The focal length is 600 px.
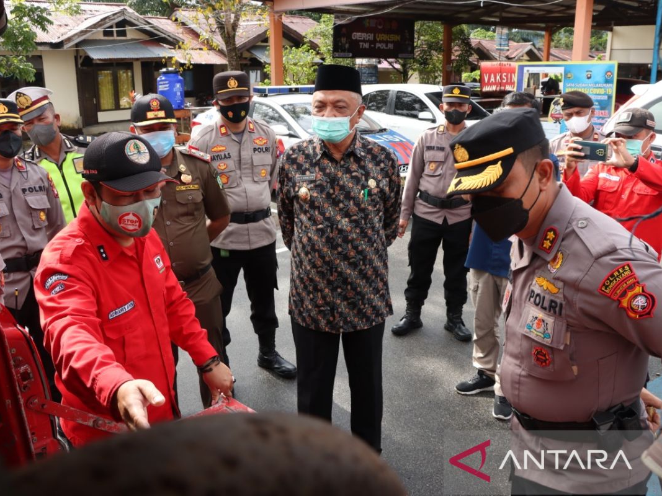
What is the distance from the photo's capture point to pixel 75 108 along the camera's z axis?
2055 centimetres

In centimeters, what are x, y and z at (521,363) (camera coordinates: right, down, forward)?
(59, 36, 184)

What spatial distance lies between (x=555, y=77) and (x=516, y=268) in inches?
360

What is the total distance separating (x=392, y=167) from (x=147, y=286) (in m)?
1.54

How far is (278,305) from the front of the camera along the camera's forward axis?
5726 millimetres

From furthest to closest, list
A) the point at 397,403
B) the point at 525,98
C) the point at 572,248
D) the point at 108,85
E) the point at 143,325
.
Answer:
the point at 108,85
the point at 525,98
the point at 397,403
the point at 143,325
the point at 572,248

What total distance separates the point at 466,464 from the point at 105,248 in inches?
90.3

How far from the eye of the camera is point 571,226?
5.71ft

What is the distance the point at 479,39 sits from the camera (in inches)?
1193

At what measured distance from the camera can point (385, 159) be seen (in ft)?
10.5

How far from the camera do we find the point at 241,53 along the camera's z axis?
23666mm

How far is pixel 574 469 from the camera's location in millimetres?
1701

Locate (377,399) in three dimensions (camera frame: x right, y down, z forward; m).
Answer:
(0.25, 0.82, 3.23)

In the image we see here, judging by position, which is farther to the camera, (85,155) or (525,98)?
(525,98)

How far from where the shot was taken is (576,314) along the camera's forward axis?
1.68 meters

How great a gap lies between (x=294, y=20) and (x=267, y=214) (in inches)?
937

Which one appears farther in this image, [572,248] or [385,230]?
[385,230]

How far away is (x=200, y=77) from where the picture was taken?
25.5 metres

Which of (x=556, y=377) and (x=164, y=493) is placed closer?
(x=164, y=493)

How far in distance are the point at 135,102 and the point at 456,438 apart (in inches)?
117

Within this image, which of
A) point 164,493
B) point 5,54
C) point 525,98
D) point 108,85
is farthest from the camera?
point 108,85

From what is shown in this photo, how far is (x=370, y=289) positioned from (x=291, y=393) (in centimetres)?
145

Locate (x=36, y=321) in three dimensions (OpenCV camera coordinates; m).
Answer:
(-1.81, 0.45, 3.67)
